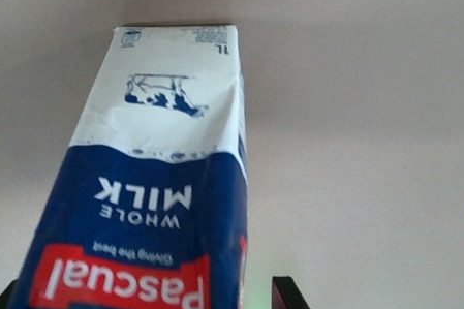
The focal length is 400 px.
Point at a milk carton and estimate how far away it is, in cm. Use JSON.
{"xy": [158, 241], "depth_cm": 13.1}
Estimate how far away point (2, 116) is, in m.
0.297
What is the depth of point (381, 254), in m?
0.372
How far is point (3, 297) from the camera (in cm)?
13.2
